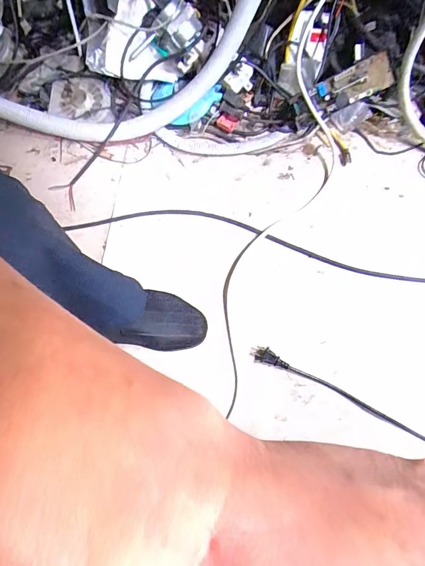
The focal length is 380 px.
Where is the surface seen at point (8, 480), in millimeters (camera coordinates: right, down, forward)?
(-41, 40, 76)

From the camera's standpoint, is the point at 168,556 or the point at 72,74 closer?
the point at 168,556

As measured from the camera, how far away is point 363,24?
26.67 inches

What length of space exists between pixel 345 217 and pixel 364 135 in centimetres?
17.7

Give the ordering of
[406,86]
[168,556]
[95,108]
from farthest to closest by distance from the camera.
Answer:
[95,108] → [406,86] → [168,556]

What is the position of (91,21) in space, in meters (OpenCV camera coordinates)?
(-0.220, -0.477, 0.685)

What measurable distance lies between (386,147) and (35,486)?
82.6 cm

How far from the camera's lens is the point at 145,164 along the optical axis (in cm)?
73.5

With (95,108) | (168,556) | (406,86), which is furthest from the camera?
(95,108)

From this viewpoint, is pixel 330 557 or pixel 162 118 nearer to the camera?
pixel 330 557

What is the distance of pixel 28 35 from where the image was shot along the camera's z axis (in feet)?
2.333

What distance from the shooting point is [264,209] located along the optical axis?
0.708 m

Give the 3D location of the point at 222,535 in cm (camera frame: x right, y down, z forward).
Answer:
(0.2, 5.2, 7.8)

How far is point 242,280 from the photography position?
2.378 ft

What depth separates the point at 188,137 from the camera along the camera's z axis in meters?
0.734

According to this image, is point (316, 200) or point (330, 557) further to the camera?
point (316, 200)

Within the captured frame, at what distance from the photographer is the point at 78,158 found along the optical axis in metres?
0.733

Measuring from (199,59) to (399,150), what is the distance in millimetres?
424

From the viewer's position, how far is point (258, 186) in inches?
28.49

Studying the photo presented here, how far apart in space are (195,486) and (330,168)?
28.99 inches

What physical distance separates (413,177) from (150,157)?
51.3cm

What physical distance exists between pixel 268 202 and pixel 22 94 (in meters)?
0.532

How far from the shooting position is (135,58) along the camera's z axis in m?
0.708
